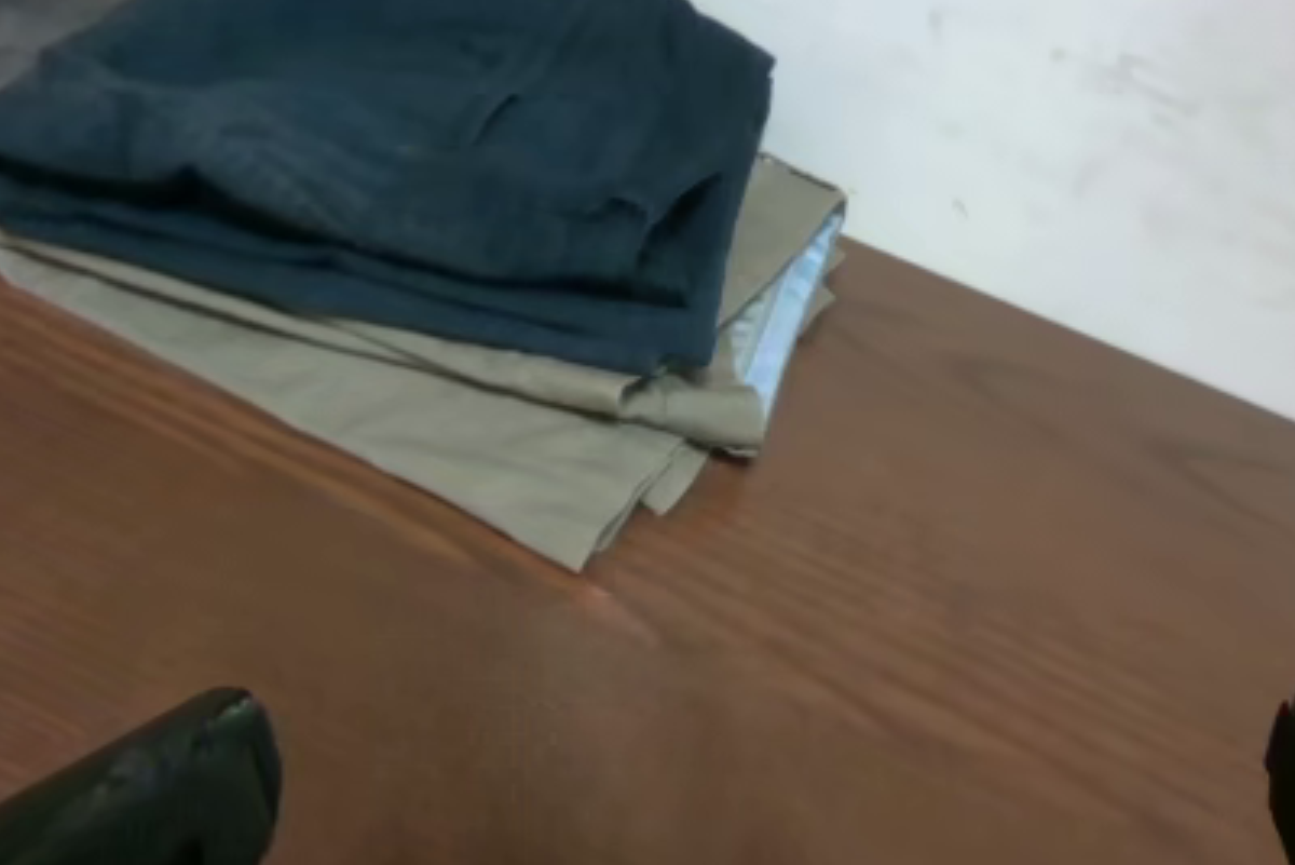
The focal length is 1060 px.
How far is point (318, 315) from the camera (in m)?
0.370
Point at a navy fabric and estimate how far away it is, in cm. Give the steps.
Pixel: (399, 121)
Edge pixels: (106, 19), (739, 197)
Size in pixels = √((739 − 106)² + (197 − 19)²) = 658 px
True size ≈ 24.8 cm
Depth = focal length × true size / size in pixels = 1060 × 24.8 / 658 = 40.0 cm
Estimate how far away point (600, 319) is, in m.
0.390
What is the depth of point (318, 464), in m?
0.336
